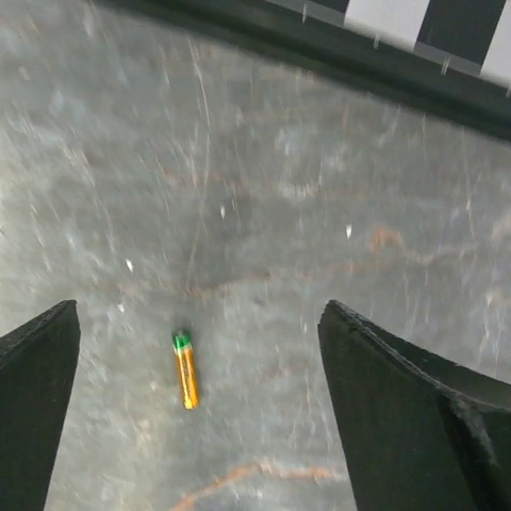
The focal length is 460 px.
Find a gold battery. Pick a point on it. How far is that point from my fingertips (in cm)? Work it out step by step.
Where the fingertips would meet: at (199, 308), depth ~ 15.0 cm
Gold battery: at (185, 371), depth ~ 25.4 cm
Ahead = object depth - fingertip depth = 25.4 - 15.0 = 10.4 cm
Right of the fingertips ~ -0.9 cm
Down from the fingertips ~ 4.6 cm
Straight-line distance = sqrt(ahead**2 + right**2 + down**2) = sqrt(10.4**2 + (-0.9)**2 + 4.6**2) = 11.4 cm
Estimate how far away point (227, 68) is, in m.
0.237
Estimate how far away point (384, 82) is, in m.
0.221
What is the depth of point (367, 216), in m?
0.259
